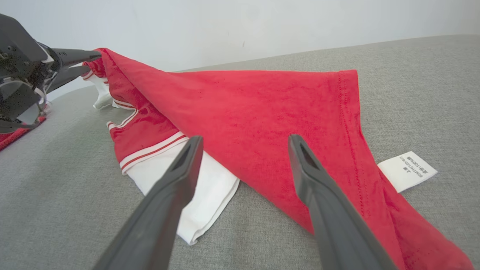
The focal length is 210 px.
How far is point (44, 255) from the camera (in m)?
0.191
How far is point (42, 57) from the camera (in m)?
0.201
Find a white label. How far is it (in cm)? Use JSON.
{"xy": [406, 170], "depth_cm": 17.1}
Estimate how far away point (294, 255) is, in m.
0.148
